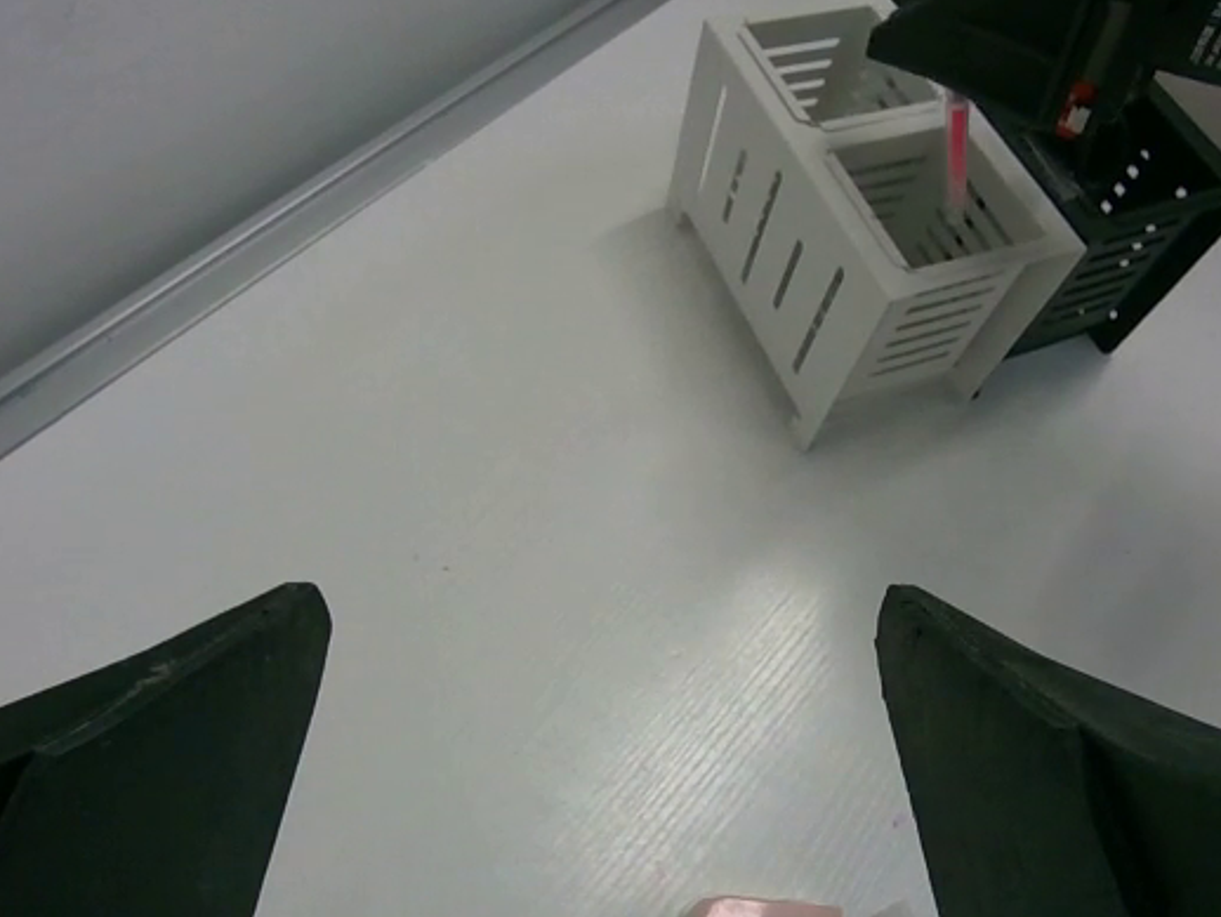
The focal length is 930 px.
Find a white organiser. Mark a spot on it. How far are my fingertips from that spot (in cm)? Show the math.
Where the fingertips would meet: at (597, 604), depth ≈ 14.9 cm
White organiser: at (870, 291), depth ≈ 39.0 cm
Ahead = object depth − fingertip depth = 39.0 − 14.9 = 24.1 cm
Right of the fingertips ≈ 10.7 cm
Down from the fingertips ≈ -10.6 cm
Distance = √(ahead² + right² + down²) = √(24.1² + 10.7² + (-10.6)²) = 28.4 cm
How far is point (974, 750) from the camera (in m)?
0.108
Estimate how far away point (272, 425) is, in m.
0.464
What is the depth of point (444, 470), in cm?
46.3
